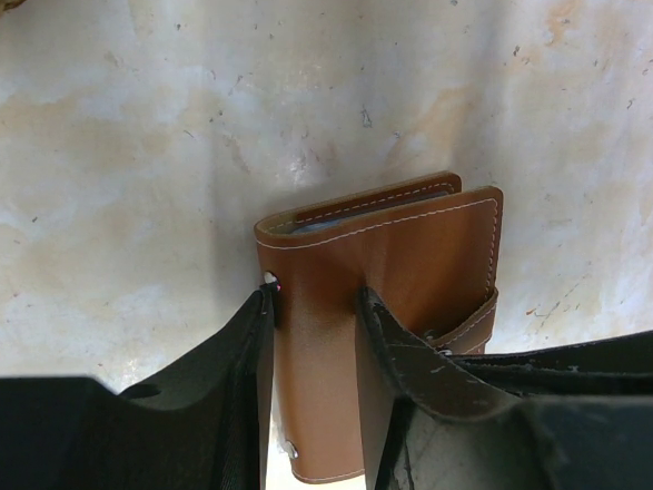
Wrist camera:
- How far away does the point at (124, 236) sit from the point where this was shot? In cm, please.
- Roughly 12.7 cm.
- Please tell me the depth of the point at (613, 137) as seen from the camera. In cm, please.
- Roughly 18.2 cm.
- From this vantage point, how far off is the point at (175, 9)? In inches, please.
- Roughly 4.3 in.
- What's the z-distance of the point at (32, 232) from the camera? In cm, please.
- Roughly 11.8 cm.
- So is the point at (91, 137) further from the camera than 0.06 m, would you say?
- Yes.
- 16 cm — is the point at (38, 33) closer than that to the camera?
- Yes.
